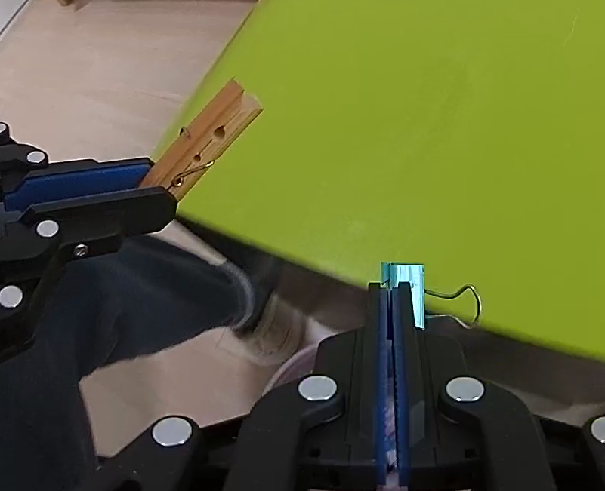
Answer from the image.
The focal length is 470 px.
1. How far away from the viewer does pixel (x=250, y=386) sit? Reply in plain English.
About 67.3 centimetres from the camera.
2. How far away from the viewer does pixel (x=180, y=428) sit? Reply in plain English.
About 7.5 centimetres from the camera.
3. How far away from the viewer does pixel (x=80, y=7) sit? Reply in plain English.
About 138.5 centimetres from the camera.
